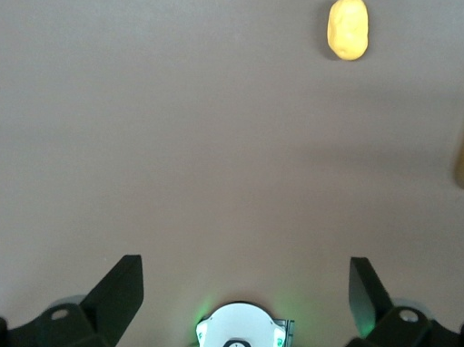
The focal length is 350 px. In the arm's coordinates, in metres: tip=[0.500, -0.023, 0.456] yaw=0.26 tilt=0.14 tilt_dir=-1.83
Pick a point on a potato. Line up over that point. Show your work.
Potato: at (349, 28)
Spot straight below the gripper: (280, 128)
Error right in the image ~ 0.105 m
Error up in the image ~ 0.157 m
Image right, in the arm's axes = (cos(yaw), sin(yaw)) = (cos(0.26), sin(0.26)) = (0.966, 0.257)
Image up, in the arm's axes = (-sin(yaw), cos(yaw)) = (-0.257, 0.966)
Move = error right * image right + error up * image up = 0.105 * (0.966, 0.257) + 0.157 * (-0.257, 0.966) = (0.061, 0.179) m
Goal = tip + move = (0.500, -0.023) + (0.061, 0.179) = (0.561, 0.156) m
Length of the move = sqrt(0.061**2 + 0.179**2) = 0.189 m
Lined up before the move (within 0.02 m)? 0.189 >= 0.02, so no
